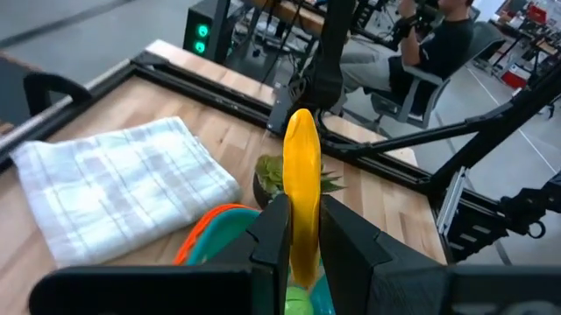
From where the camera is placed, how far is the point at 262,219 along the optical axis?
0.083 meters

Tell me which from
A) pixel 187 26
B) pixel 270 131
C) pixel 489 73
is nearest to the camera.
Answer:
pixel 270 131

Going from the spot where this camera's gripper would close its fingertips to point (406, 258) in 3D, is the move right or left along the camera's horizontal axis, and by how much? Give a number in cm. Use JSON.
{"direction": "right", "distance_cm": 1.6}

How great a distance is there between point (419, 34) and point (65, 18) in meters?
2.466

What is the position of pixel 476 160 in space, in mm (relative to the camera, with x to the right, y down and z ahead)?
(406, 1, 589)

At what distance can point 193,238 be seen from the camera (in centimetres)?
31.1

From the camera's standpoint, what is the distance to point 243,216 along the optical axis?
34.4 cm

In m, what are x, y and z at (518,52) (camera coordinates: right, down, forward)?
(3.776, -1.716, 4.493)

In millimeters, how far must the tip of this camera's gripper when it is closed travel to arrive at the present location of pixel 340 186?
328

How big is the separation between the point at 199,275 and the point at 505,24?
593.0 cm

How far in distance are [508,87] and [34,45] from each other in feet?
21.641

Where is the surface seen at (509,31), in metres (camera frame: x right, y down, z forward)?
(3.531, -2.007, 4.364)

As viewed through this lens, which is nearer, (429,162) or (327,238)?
(327,238)

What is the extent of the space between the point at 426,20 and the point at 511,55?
430.0 cm

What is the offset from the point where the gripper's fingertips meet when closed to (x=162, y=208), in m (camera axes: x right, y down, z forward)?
(-0.173, 0.047, 0.277)

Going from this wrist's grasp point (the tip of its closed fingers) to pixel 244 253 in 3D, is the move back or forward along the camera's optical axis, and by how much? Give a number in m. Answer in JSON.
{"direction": "back", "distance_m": 0.047}

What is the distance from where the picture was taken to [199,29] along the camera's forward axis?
71.77 inches

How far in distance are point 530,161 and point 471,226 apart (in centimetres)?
386.7

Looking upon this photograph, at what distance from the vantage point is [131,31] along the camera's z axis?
230.5cm

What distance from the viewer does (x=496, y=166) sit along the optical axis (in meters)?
3.084

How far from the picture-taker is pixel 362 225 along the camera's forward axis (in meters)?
0.078

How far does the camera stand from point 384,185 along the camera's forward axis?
65.1 cm

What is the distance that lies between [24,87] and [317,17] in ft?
4.340

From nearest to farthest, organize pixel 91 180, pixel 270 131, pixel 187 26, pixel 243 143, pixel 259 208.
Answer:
pixel 91 180 → pixel 259 208 → pixel 243 143 → pixel 270 131 → pixel 187 26

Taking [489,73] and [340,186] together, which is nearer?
[340,186]

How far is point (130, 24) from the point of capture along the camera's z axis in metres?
2.370

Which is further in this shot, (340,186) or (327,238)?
(340,186)
